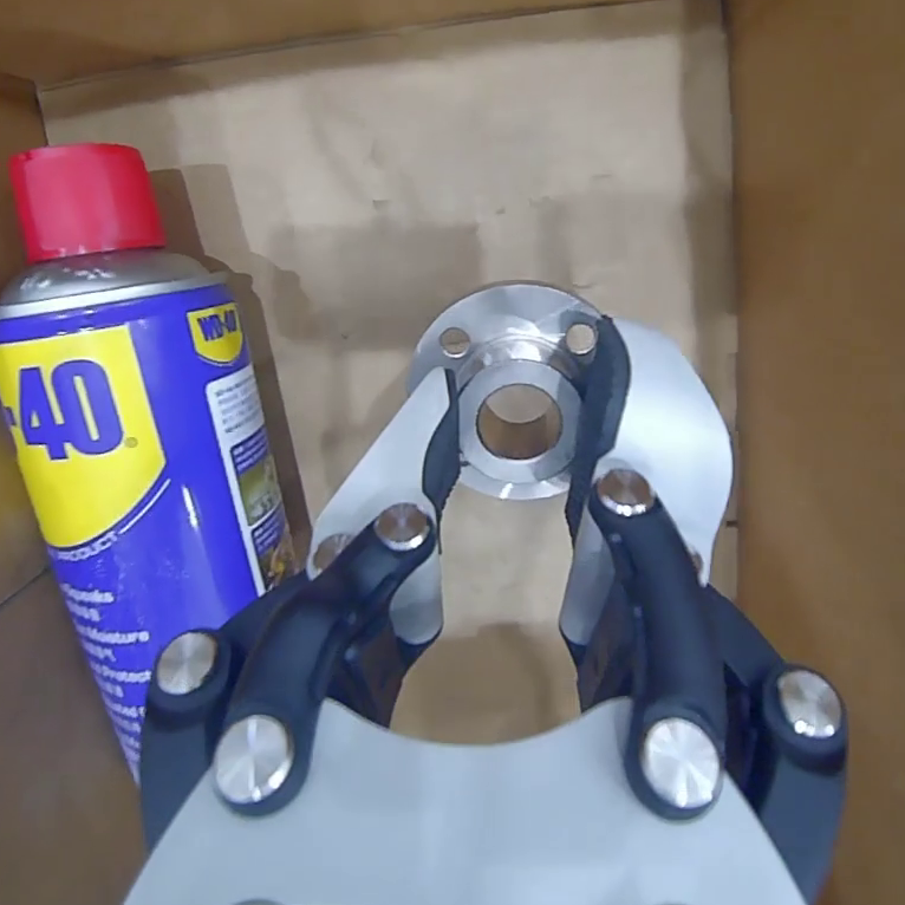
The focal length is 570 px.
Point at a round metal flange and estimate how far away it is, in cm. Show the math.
Position in the image: (508, 334)
Opposite edges: (477, 489), (515, 283)
Apparent size = sqrt((515 - 477)**2 + (489 - 283)**2) = 209 px
Physical size ~ 5.1 cm
Depth = focal length * physical size / apparent size = 570 * 5.1 / 209 = 13.9 cm
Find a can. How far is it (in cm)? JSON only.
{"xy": [119, 369], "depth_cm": 13.3}
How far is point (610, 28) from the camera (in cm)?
16.1
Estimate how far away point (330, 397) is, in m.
0.195
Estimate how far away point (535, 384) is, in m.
0.126
